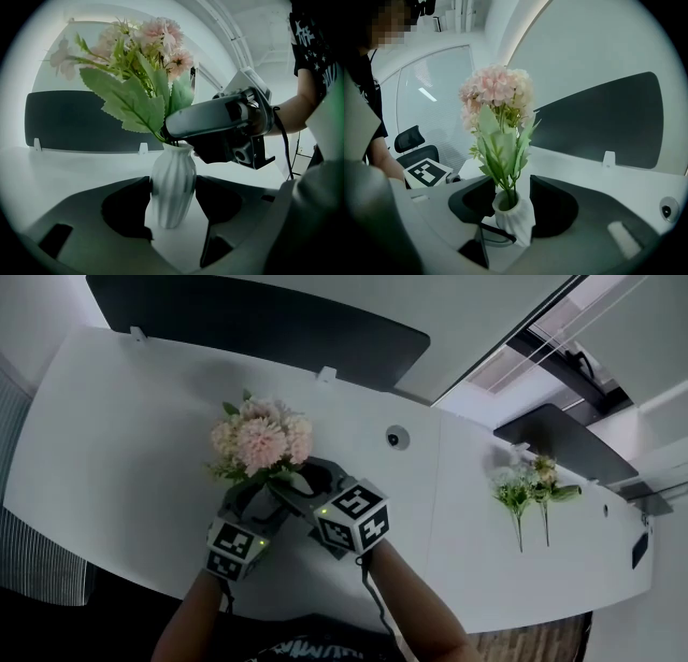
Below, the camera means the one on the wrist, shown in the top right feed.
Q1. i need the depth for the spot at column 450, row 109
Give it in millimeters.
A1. roughly 735 millimeters

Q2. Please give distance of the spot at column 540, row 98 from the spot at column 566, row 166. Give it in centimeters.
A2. roughly 50.2 centimeters

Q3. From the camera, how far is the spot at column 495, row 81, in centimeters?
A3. roughly 8.0 centimeters

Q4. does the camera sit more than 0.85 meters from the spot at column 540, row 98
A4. no

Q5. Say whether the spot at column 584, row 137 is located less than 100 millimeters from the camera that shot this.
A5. no

